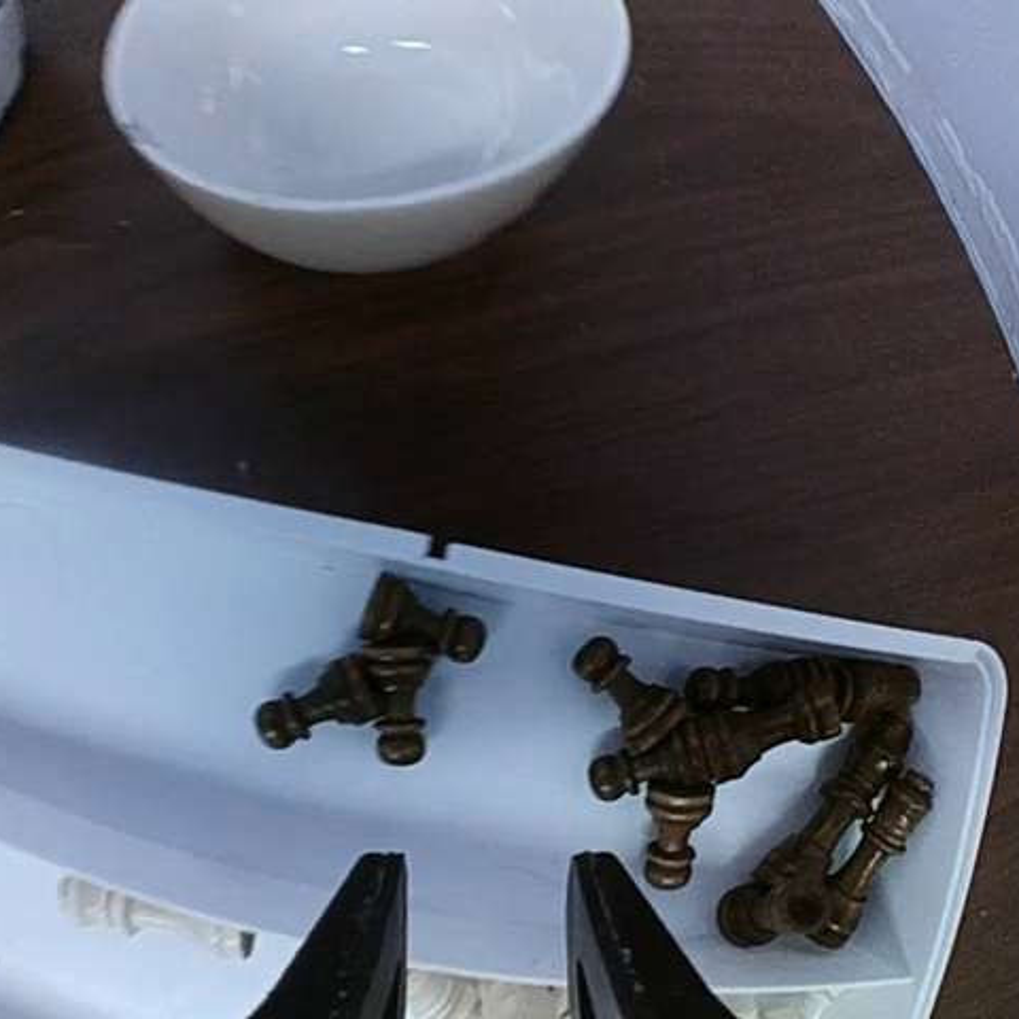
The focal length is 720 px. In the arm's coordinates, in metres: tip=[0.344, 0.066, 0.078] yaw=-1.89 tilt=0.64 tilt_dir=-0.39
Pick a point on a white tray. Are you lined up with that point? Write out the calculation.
White tray: at (56, 642)
Spot straight below the gripper: (471, 804)
Error right in the picture ≈ -0.103 m
Error up in the picture ≈ 0.035 m
Picture right, in the arm's axes = (cos(yaw), sin(yaw)) = (cos(-1.89), sin(-1.89)) = (-0.314, -0.949)
Picture up, in the arm's axes = (-sin(yaw), cos(yaw)) = (0.949, -0.314)
Move = error right × picture right + error up × picture up = -0.103 × (-0.314, -0.949) + 0.035 × (0.949, -0.314) = (0.066, 0.087) m
Target = tip + move = (0.344, 0.066) + (0.066, 0.087) = (0.410, 0.153) m
Distance to move = √(0.066² + 0.087²) = 0.109 m
Lined up (within 0.02 m)? 0.109 ≥ 0.02, so no
